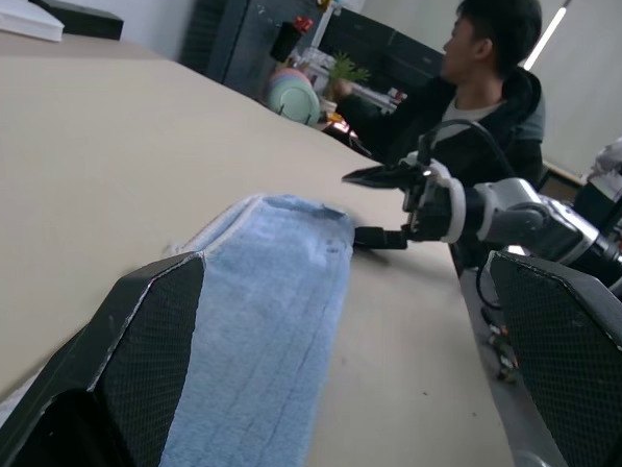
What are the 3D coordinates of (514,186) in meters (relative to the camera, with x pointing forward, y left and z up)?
(0.390, -0.194, 0.046)

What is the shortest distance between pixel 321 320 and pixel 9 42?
55.0 centimetres

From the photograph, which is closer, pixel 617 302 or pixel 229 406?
pixel 617 302

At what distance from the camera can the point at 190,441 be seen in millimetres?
165

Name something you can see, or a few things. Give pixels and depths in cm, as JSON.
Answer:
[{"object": "person", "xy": [465, 103], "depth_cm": 94.2}]

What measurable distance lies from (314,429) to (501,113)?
2.776 ft

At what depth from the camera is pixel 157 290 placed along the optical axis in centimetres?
7.6

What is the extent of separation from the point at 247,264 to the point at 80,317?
116 mm

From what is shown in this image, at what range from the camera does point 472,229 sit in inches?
15.09

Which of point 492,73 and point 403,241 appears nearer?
point 403,241

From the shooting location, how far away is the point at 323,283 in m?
0.320

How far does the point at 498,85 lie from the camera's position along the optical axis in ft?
2.979

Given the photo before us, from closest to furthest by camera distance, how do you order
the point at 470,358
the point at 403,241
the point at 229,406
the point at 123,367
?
the point at 123,367 → the point at 229,406 → the point at 470,358 → the point at 403,241

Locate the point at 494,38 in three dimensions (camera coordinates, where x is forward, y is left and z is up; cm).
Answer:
(86.6, -39.3, 41.9)

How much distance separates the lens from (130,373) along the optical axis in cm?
6.3

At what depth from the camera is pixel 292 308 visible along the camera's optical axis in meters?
0.273

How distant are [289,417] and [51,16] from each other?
27.34 inches

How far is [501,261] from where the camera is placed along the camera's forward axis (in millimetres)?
96
